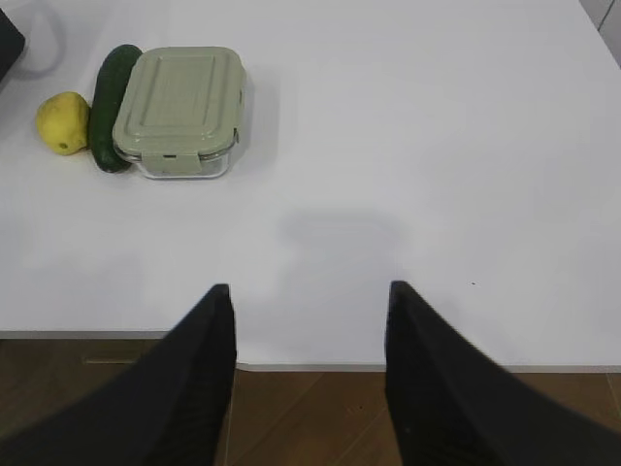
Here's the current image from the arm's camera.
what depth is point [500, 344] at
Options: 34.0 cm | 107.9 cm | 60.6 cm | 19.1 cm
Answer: 34.0 cm
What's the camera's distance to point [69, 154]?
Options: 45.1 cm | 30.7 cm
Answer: 45.1 cm
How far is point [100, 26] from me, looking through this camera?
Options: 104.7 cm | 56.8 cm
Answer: 56.8 cm
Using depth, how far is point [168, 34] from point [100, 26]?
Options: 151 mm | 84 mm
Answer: 84 mm
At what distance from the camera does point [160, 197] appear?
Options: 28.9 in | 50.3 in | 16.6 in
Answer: 16.6 in
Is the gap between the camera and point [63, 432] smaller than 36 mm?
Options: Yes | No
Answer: No
